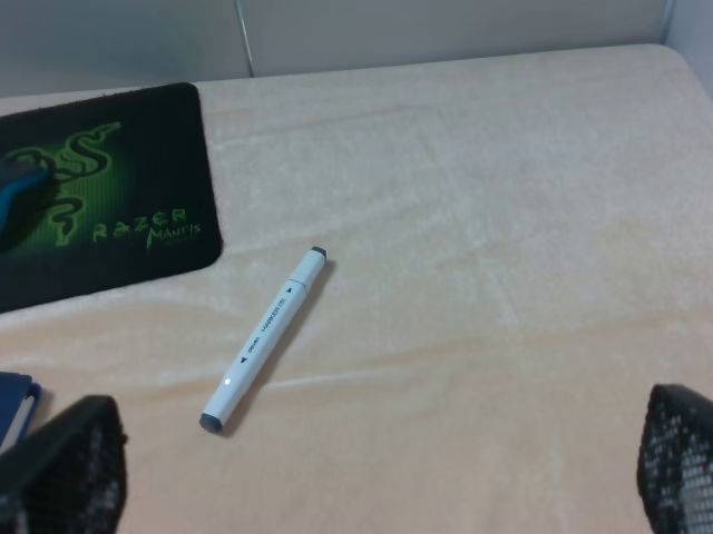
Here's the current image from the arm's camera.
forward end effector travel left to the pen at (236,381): 25cm
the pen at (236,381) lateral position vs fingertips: left: 7cm
